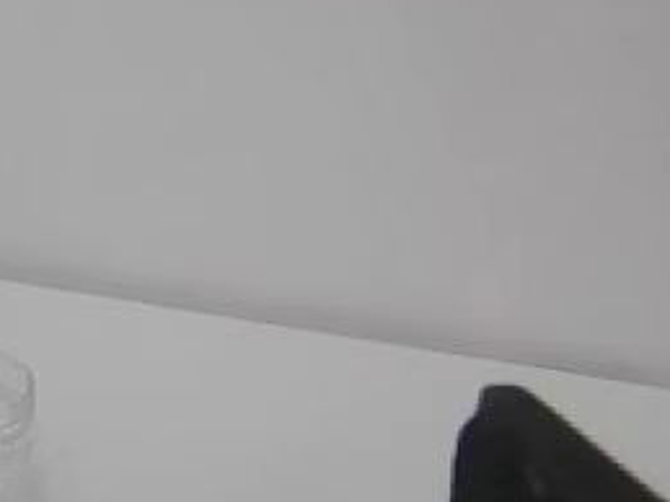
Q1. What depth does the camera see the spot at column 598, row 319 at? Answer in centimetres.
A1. 70.8 cm

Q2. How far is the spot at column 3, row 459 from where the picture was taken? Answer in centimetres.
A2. 36.7 cm

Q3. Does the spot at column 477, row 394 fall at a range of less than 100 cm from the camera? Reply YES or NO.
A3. YES

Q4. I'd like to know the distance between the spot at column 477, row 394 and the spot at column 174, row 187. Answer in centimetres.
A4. 18.9 cm

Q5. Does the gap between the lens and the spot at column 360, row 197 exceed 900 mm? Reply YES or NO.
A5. NO

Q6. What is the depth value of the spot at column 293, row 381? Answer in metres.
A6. 0.654 m

